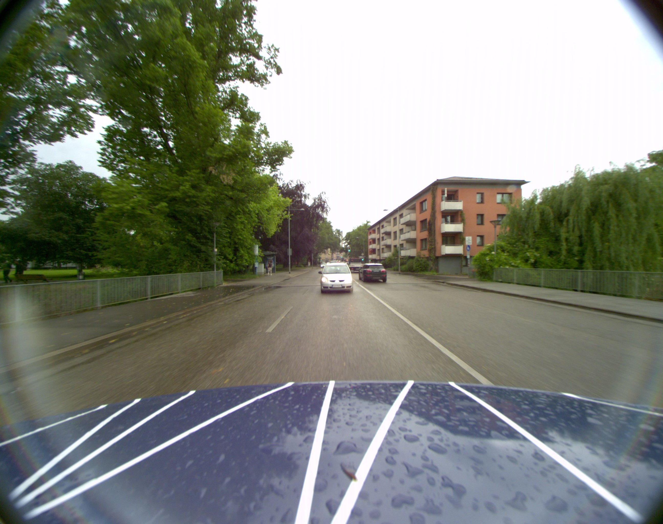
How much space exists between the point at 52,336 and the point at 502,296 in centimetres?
1587

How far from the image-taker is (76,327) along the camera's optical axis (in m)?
6.16

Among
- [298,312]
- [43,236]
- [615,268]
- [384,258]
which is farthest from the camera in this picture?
[384,258]

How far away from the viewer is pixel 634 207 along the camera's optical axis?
13.1 meters

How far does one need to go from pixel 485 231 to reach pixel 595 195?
1542 centimetres

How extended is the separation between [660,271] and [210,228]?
3083cm

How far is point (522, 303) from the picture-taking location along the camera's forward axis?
9.24 meters

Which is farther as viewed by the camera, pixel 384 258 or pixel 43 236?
pixel 384 258

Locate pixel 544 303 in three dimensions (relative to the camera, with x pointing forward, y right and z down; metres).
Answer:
(9.06, 8.25, 1.52)

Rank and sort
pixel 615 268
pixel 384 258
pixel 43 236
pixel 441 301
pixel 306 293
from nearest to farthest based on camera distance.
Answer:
pixel 441 301, pixel 306 293, pixel 615 268, pixel 43 236, pixel 384 258

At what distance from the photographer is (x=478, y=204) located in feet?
97.5

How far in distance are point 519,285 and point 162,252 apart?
81.2 ft

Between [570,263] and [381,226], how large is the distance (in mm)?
43672

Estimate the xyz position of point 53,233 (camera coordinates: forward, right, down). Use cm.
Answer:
(2186, -2618, -292)

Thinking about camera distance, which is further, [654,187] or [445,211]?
[445,211]

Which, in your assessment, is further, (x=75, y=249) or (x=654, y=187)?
(x=75, y=249)

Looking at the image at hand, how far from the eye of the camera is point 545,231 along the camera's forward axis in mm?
16515

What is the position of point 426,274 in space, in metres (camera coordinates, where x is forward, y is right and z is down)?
(29.63, 11.89, 1.24)

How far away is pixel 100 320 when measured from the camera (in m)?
6.84

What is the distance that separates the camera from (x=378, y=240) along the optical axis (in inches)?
2417

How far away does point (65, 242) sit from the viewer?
75.8ft

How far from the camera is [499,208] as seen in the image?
29862 millimetres

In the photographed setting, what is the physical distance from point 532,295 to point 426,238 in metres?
23.3
